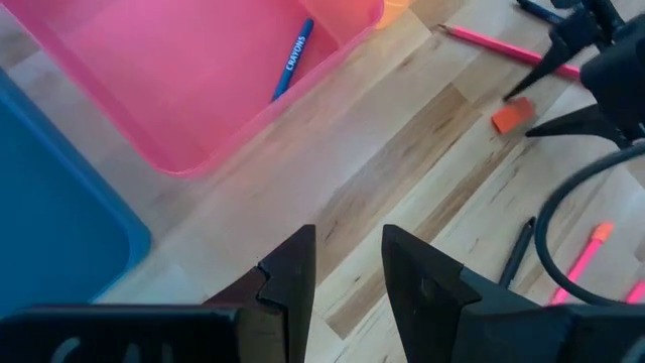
The remaining forward travel before the fingers are even with the blue crayon at x=290, y=63 is 18 cm.
For alignment with the blue crayon at x=290, y=63, the direction of travel is left.
The up/down move of the end effector in its own frame that lines it up with the blue crayon at x=290, y=63 is 6 cm up.
